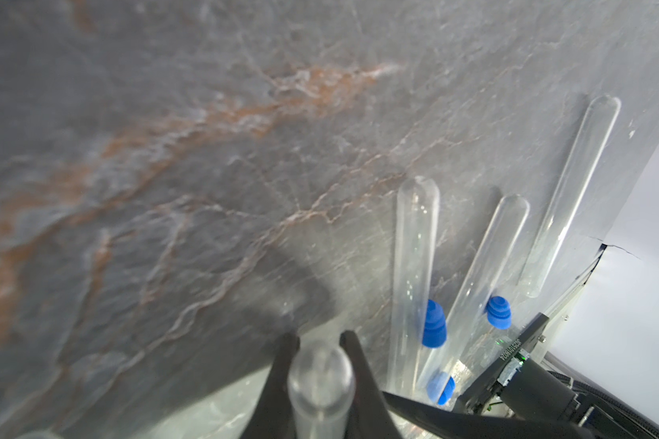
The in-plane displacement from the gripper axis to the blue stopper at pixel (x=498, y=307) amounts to 5.4 inches to the right and 2.7 inches down.
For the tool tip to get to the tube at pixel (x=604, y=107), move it 6.7 inches to the right, 2.4 inches up and 3.8 inches forward.
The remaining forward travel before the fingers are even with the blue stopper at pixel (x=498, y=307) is 3.1 inches.
